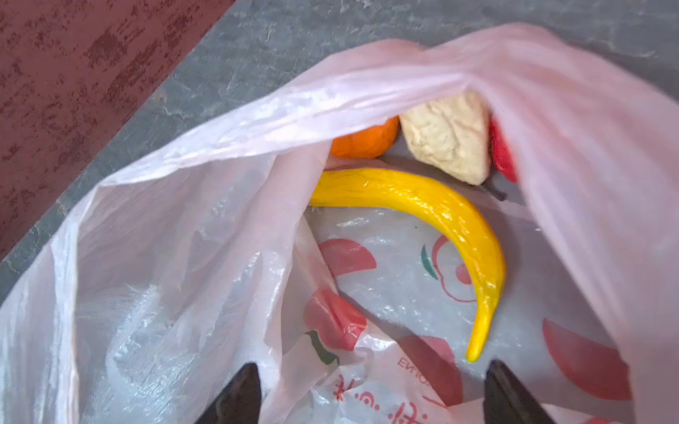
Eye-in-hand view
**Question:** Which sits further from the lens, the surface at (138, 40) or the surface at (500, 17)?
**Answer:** The surface at (138, 40).

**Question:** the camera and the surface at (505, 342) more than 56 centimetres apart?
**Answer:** No

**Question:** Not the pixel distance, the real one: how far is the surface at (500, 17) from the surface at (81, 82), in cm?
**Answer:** Just about 44.7 centimetres.

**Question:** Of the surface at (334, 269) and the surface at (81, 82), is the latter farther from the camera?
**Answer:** Yes

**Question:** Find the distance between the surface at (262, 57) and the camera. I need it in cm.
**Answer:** That's 37.6 centimetres.

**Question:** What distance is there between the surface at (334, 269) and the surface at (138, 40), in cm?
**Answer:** They're about 36.1 centimetres apart.

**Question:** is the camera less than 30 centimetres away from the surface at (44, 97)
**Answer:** No

